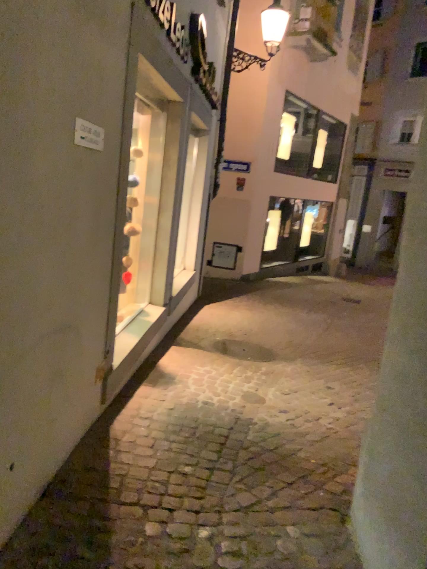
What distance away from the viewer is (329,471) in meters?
2.53

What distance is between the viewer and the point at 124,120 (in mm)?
2506

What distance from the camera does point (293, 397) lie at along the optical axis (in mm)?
3615

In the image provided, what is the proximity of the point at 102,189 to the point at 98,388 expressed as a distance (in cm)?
117

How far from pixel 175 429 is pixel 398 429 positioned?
1.51 m

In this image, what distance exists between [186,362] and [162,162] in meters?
1.83

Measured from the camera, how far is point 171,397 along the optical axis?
3320 millimetres

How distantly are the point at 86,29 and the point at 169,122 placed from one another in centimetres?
247

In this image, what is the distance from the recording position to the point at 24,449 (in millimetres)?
1757

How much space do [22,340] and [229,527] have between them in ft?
3.96

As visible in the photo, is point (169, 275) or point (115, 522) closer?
point (115, 522)

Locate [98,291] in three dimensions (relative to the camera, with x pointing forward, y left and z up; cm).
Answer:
(249, 61, -7)

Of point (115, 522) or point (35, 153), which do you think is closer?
point (35, 153)

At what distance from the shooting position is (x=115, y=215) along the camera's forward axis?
2.62m

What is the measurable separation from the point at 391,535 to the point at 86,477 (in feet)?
4.44

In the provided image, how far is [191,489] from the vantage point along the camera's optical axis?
7.50 ft

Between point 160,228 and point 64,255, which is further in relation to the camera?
point 160,228

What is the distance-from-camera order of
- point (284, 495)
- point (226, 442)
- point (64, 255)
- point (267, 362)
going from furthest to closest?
point (267, 362) > point (226, 442) > point (284, 495) > point (64, 255)

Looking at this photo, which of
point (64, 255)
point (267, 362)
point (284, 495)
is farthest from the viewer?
point (267, 362)

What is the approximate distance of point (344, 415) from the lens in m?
3.30

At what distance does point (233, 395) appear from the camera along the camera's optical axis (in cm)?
355

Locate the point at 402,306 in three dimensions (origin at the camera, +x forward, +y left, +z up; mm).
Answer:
(1831, -738, -111)

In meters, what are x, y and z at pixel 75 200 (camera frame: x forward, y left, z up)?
(1.97, 0.57, 0.33)
